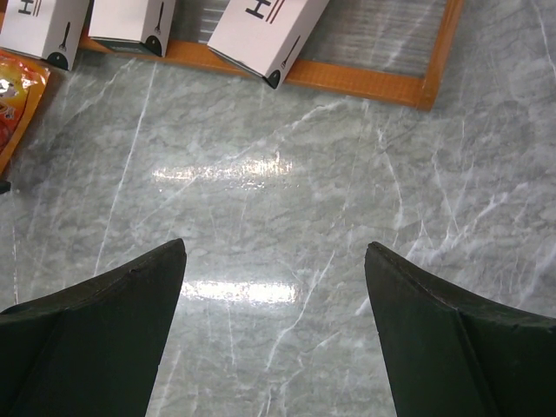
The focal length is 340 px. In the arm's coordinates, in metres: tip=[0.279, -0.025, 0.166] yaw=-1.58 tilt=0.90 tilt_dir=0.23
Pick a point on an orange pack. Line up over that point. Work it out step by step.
Orange pack: at (23, 78)
Where the gripper would land: (333, 226)
Offset right in the picture ≈ -0.334 m
Offset up in the picture ≈ 0.157 m
Picture right, in the arm's axes = (cos(yaw), sin(yaw)) = (cos(-1.58), sin(-1.58)) = (-0.009, -1.000)
Picture up, in the arm's axes = (-sin(yaw), cos(yaw)) = (1.000, -0.009)
Move = offset right · picture right + offset up · picture up = -0.334 · (-0.009, -1.000) + 0.157 · (1.000, -0.009) = (0.160, 0.333) m
New position = tip + move = (0.279, -0.025) + (0.160, 0.333) = (0.439, 0.308) m
Distance to move = √(0.160² + 0.333²) = 0.369 m
Lined up already (within 0.02 m)? 0.369 ≥ 0.02, so no
